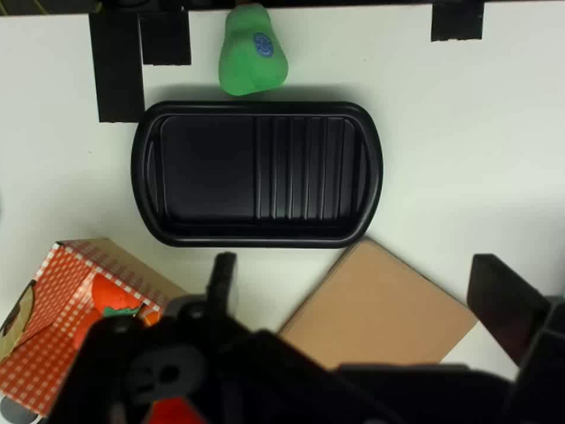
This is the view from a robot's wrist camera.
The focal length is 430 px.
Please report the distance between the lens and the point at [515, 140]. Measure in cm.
about 46.3 centimeters
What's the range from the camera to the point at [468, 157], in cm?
about 46.8 centimeters
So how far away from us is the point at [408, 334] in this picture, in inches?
about 20.4 inches
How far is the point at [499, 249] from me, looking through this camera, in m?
about 0.500 meters
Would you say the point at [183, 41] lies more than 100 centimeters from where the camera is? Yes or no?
no
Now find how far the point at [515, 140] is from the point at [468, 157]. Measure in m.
about 0.050 meters
